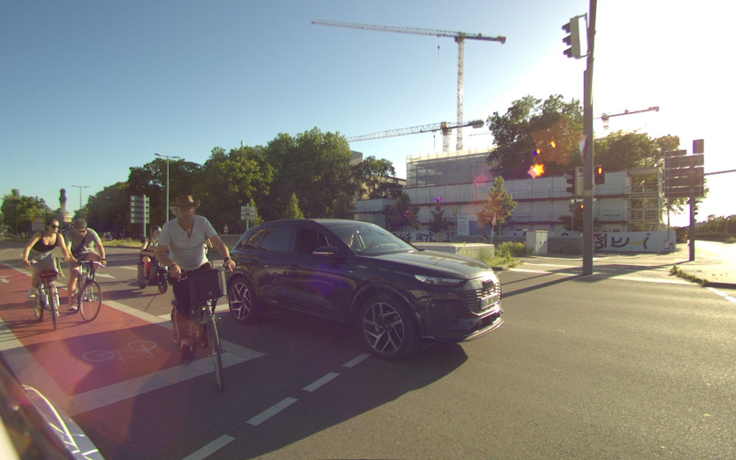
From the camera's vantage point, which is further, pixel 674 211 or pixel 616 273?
pixel 674 211

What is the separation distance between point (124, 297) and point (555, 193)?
47.8 metres

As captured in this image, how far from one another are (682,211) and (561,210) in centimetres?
2980

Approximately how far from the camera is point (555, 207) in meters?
46.4

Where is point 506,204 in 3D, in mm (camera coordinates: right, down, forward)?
(11326, -1874, 29965)

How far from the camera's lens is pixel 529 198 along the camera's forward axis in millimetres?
47284

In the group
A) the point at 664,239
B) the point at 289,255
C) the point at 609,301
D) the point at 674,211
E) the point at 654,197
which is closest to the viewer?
the point at 289,255

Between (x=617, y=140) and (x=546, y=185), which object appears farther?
(x=617, y=140)

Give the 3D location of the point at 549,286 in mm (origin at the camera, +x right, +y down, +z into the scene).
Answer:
(4594, 1367, 9360)

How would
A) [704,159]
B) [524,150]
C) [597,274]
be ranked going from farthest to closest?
1. [524,150]
2. [704,159]
3. [597,274]

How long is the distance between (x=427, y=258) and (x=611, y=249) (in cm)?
4450

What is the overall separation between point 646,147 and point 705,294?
6106 cm

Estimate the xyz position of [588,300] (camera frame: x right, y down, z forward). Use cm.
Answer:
(442, 137, 748)

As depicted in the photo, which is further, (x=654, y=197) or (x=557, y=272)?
(x=654, y=197)

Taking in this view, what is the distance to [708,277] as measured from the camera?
957 centimetres

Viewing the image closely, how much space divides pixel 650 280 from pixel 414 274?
9.13 metres

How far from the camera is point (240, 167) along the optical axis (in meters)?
71.9

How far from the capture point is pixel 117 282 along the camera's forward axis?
11812mm

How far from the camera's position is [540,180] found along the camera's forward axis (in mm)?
47563

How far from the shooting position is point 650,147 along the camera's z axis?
195ft

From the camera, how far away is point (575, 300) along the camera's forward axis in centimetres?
750

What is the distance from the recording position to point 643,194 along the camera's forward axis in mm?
40816

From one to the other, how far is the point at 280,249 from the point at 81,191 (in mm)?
65380
